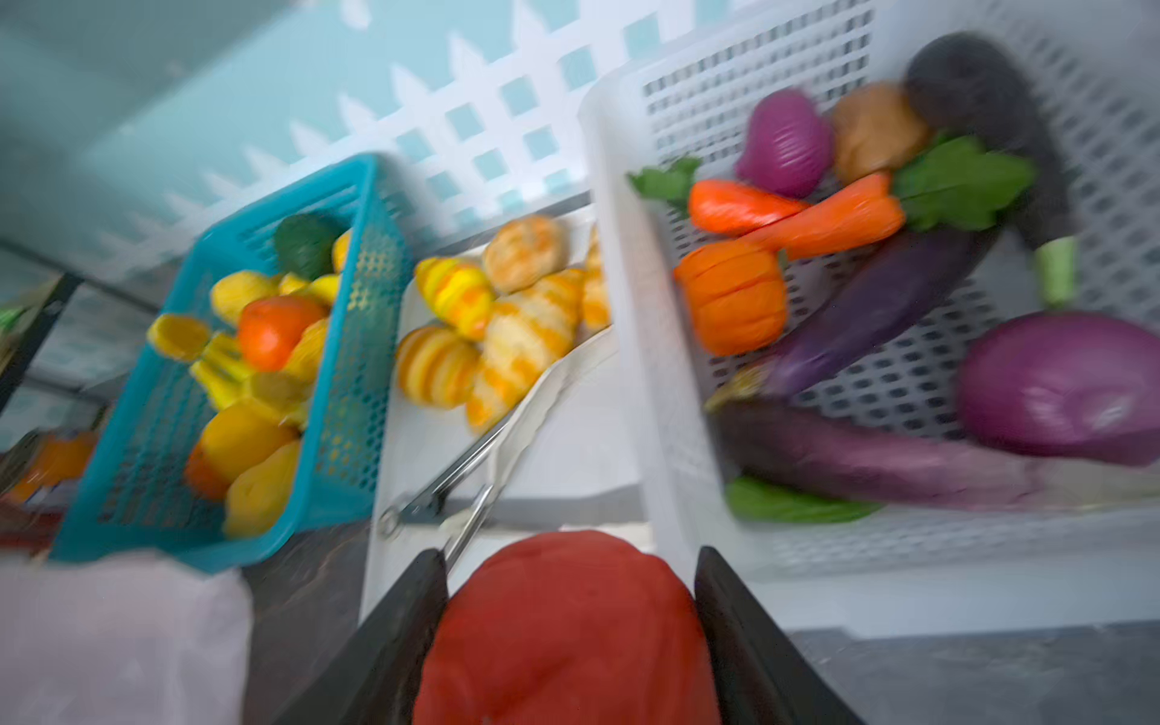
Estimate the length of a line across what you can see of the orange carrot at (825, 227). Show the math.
Actual span ≈ 3.1 cm
Edge pixels: (814, 205), (837, 251)
Apparent span = √((837 − 814)² + (251 − 205)²) = 51 px
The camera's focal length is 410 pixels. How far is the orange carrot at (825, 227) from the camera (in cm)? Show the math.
Depth = focal length × actual span ÷ apparent span = 410 × 3.1 ÷ 51 = 24.9 cm
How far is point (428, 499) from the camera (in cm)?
31.4
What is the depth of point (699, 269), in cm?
25.8
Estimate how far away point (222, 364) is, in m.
0.393
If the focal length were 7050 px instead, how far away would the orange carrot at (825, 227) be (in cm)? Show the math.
Depth = focal length × actual span ÷ apparent span = 7050 × 3.1 ÷ 51 = 428.5 cm
